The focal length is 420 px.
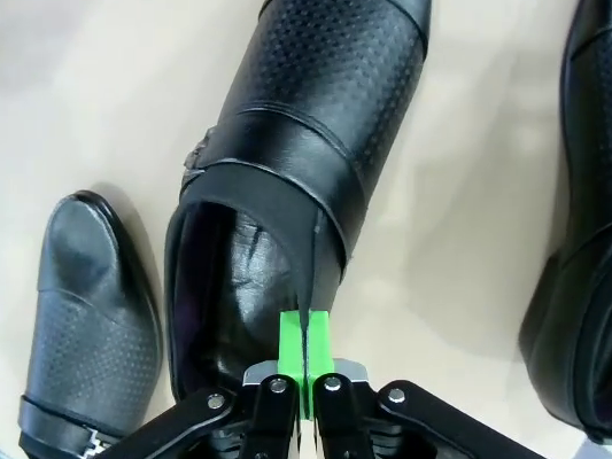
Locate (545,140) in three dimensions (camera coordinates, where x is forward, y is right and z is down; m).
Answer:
(0.207, 0.137, -0.050)

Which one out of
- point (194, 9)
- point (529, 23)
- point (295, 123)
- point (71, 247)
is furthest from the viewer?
point (71, 247)

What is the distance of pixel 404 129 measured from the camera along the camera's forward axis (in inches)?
8.56

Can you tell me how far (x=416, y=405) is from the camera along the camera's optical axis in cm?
9.4

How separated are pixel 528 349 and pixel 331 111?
201 millimetres

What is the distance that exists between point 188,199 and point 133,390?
0.188m

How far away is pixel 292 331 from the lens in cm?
13.4

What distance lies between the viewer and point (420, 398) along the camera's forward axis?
0.097 metres

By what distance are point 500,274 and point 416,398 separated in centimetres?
16.4

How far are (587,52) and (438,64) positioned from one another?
0.084 metres

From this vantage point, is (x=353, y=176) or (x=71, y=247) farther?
(x=71, y=247)

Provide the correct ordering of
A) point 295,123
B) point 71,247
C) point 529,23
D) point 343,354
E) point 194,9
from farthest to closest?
point 343,354, point 71,247, point 194,9, point 529,23, point 295,123

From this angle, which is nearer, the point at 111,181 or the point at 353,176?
the point at 353,176

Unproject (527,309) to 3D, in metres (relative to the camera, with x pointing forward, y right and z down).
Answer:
(0.236, 0.140, 0.051)

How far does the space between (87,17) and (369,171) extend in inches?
8.24

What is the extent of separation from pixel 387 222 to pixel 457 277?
5.5 cm

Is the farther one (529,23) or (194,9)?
(194,9)

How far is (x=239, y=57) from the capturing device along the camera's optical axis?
0.217 m

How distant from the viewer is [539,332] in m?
0.211

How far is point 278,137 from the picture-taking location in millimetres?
137

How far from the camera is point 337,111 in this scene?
0.145 metres

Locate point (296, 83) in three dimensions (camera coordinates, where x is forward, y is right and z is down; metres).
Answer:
(0.145, -0.003, -0.053)

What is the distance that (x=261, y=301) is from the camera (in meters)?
0.163
